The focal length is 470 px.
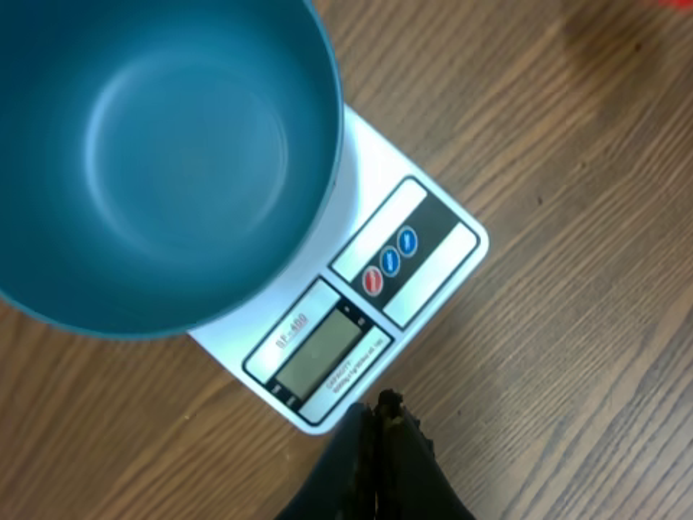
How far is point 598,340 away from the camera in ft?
0.865

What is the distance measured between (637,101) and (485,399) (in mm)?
197

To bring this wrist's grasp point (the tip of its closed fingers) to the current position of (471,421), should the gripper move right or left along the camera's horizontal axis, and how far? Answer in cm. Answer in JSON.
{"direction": "right", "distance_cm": 6.8}

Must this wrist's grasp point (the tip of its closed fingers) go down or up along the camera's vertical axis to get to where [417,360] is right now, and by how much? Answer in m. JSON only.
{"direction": "down", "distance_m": 0.026}

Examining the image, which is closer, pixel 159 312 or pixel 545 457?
pixel 159 312

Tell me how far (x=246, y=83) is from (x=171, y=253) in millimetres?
96

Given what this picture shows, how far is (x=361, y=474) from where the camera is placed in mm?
69

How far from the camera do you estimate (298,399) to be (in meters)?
0.265

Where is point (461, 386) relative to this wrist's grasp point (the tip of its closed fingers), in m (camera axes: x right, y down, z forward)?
(0.062, 0.041, 0.177)

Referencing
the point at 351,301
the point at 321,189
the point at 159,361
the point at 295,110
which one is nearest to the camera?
the point at 321,189

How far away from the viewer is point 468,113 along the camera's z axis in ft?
0.897

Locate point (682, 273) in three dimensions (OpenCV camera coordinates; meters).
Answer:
(0.197, 0.008, 0.259)

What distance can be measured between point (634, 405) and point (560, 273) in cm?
8.9

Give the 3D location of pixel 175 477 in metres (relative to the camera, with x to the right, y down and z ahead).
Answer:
(-0.103, 0.132, 0.292)

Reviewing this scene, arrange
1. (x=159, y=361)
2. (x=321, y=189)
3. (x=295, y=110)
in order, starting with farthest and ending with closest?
(x=159, y=361) → (x=295, y=110) → (x=321, y=189)

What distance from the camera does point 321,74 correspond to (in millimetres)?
194

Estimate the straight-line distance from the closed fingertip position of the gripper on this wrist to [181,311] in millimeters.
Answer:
135

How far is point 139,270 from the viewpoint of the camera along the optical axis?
9.53 inches

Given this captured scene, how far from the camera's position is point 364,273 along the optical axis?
0.259 meters

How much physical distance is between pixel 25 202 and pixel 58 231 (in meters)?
0.018

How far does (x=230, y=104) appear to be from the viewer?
249 millimetres

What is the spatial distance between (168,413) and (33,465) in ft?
0.301

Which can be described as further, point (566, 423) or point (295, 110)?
point (566, 423)

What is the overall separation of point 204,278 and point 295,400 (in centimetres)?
8.6

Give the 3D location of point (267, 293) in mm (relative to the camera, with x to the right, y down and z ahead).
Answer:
(-42, 19, 261)

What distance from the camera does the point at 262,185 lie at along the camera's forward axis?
0.815 feet
